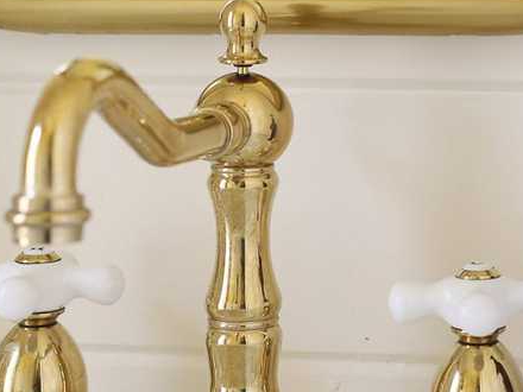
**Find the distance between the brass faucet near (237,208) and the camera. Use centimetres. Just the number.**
103.1

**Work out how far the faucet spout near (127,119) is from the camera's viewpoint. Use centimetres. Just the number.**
88.0

